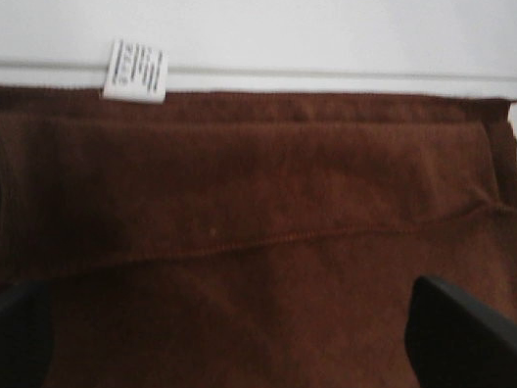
Prompt: What would you say the width of the tag at (135, 70) is in cm?
Response: roughly 2.6 cm

Prompt: What's the distance from my viewpoint to the towel at (242, 266) in cm?
Response: roughly 21.8 cm

Prompt: What distance is the tag at (135, 70) from the camera at in cm?
Response: roughly 21.9 cm

Prompt: Please estimate how far the tag at (135, 70) lies from the towel at (242, 266). [cm]
Response: roughly 10.1 cm

